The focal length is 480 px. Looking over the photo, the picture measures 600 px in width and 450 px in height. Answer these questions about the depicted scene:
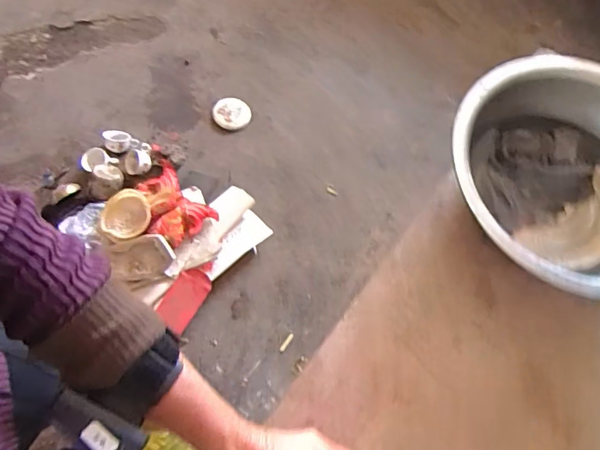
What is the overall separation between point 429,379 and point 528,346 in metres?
0.118

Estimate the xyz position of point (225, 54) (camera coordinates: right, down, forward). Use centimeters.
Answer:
(-24.7, -57.3, 163.4)

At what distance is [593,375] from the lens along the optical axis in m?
0.504

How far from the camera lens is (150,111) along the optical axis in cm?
151.3

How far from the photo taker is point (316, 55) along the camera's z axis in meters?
1.677

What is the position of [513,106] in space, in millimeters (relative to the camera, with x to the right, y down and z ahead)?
(267, -149, 592)

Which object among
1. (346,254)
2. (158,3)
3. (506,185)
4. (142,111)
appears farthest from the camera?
(158,3)

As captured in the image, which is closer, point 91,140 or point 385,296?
point 385,296

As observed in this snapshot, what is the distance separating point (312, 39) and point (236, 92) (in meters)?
0.352

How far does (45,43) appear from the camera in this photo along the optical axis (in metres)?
1.617

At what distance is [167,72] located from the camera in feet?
5.253

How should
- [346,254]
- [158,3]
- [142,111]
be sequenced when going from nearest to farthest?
[346,254] < [142,111] < [158,3]

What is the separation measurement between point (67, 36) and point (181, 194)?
0.775m

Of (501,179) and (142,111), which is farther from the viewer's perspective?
(142,111)

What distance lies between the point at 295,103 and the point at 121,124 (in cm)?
54.5

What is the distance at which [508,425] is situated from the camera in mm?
481

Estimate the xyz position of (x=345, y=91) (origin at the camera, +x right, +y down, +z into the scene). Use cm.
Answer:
(15.4, -45.6, 163.5)

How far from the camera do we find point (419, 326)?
520mm

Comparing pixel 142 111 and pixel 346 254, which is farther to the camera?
pixel 142 111

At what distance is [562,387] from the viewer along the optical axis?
0.497 metres

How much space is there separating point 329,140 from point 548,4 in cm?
101.3

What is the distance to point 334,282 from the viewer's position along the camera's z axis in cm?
134.3

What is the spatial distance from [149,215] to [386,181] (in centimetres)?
71.2
